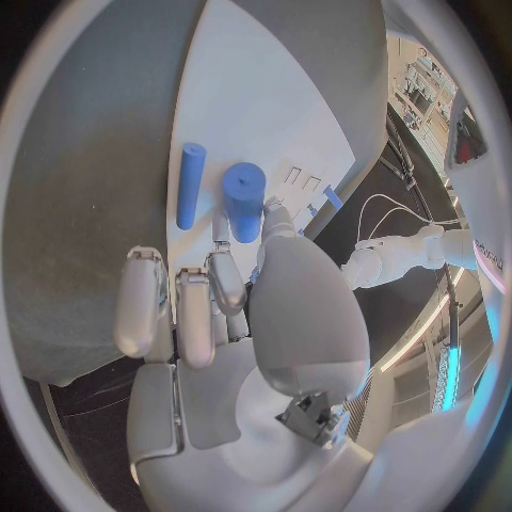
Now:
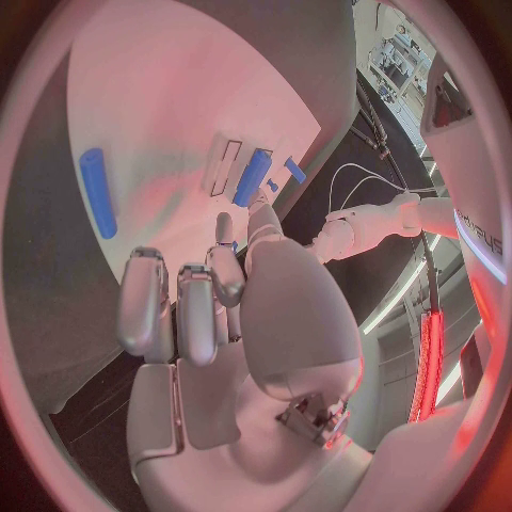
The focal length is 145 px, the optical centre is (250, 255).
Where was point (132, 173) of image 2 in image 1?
[217, 175]
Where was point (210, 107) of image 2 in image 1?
[284, 135]
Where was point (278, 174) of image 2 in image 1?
[318, 200]
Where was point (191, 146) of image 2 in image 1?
[264, 165]
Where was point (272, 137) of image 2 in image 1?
[319, 166]
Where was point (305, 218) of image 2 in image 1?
[333, 245]
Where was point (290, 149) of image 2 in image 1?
[330, 179]
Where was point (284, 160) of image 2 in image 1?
[324, 188]
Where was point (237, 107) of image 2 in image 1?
[301, 139]
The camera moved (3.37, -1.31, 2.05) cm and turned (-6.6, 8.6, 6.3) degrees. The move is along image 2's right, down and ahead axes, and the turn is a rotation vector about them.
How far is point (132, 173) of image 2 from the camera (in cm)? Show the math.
Same point in image 1: (217, 175)
Lens distortion: too large to triangulate
Depth ~ 7.4 cm
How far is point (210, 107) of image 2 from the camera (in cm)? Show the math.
Same point in image 1: (284, 135)
Lens distortion: too large to triangulate
Depth ~ 8.4 cm
